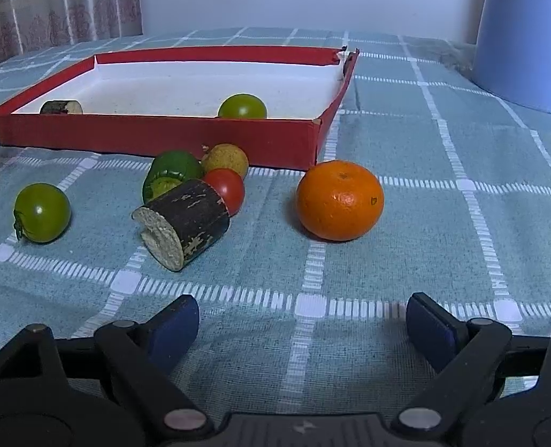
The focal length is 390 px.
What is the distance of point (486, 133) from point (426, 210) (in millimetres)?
137

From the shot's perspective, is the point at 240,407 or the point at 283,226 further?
the point at 283,226

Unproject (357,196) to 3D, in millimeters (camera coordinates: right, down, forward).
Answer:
(38, -13, 184)

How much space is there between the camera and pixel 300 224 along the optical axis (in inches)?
8.29

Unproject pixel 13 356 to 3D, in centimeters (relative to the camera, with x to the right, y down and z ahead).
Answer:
(-5.9, 3.0, 7.2)

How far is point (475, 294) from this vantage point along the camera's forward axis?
0.536ft

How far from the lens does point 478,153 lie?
0.268 m

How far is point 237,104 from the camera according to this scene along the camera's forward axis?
267mm

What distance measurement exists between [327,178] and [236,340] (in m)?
0.087

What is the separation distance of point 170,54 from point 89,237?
28.6 cm

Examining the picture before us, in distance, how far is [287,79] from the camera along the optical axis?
1.258 ft

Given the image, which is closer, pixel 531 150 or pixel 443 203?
pixel 443 203

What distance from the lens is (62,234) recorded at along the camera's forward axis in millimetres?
209

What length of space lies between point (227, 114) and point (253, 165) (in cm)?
4.4

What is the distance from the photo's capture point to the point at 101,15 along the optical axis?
3.885 ft

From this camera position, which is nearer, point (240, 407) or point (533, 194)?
point (240, 407)

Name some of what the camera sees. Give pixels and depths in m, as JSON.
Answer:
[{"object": "red tomato", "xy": [225, 188], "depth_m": 0.207}, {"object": "green tomato", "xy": [41, 212], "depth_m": 0.190}, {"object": "green fruit", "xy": [172, 169], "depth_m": 0.206}, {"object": "blue jug", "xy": [537, 14], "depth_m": 0.303}, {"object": "red tray", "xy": [157, 131], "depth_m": 0.253}]

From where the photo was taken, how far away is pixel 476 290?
16.5 cm
